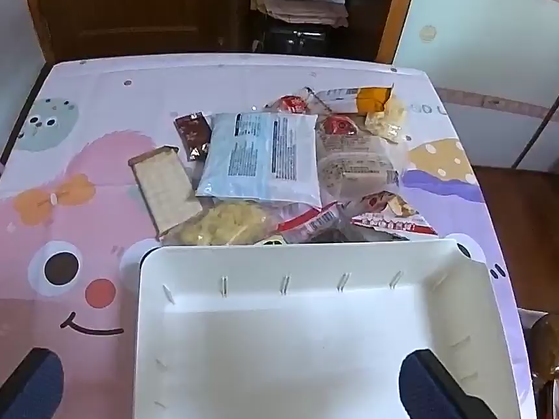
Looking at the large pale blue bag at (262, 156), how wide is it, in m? 0.122 m
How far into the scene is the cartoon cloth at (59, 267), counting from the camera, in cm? 42.1 cm
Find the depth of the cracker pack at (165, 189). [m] 0.462 m
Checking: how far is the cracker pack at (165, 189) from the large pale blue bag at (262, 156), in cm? 11.8 cm
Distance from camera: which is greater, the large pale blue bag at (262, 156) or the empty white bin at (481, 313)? the large pale blue bag
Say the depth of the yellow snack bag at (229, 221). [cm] 40.8 cm
